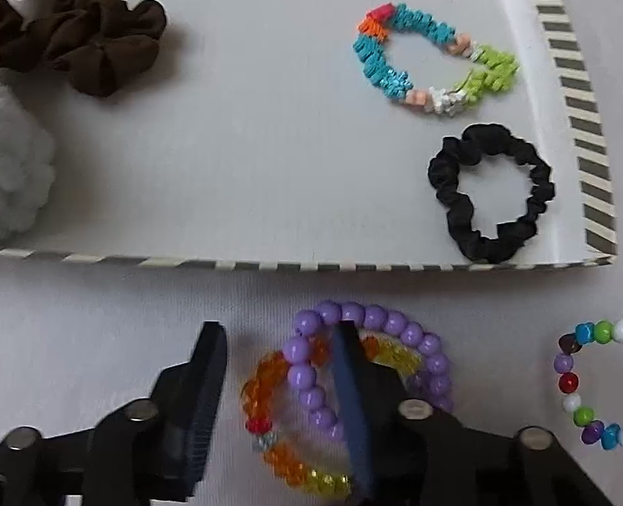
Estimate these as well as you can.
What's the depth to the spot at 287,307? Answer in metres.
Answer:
0.144 metres
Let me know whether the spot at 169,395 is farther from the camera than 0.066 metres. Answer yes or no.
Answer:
yes
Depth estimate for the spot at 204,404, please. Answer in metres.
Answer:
0.089 metres
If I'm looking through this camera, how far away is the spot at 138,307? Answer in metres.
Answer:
0.128 metres
